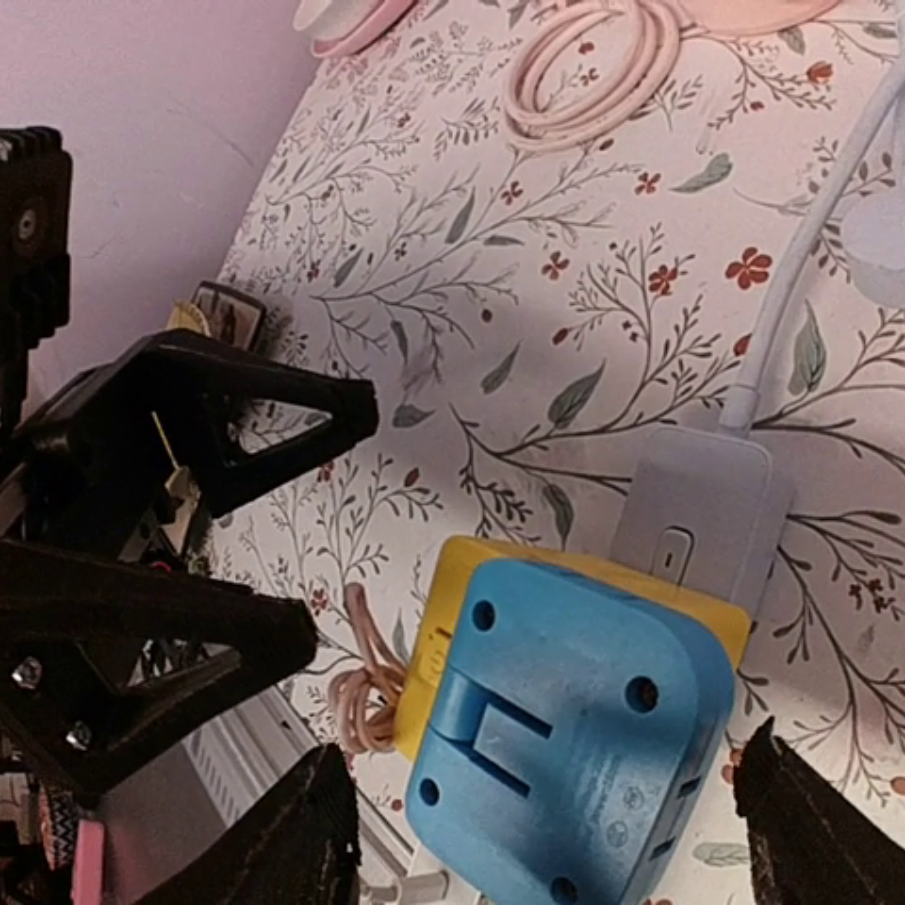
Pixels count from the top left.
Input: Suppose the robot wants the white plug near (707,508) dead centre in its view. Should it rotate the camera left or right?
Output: Right.
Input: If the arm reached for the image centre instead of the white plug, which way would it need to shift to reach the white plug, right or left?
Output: Right.
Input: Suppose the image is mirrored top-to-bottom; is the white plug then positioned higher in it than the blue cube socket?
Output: No.
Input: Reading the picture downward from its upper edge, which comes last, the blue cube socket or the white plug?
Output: The blue cube socket.
